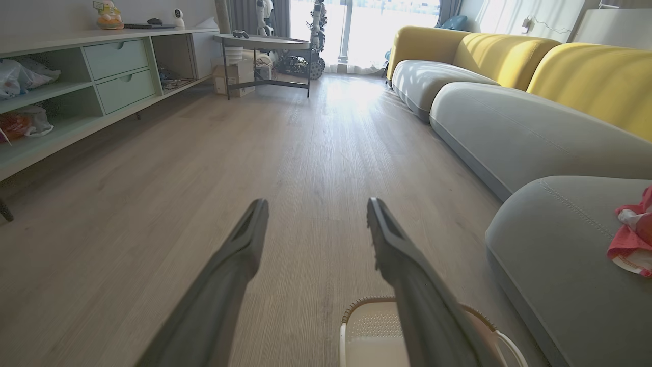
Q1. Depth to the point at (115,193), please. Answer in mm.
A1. About 943 millimetres.

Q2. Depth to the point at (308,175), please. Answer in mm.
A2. About 1144 millimetres.

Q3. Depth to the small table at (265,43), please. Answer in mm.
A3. About 1838 millimetres.

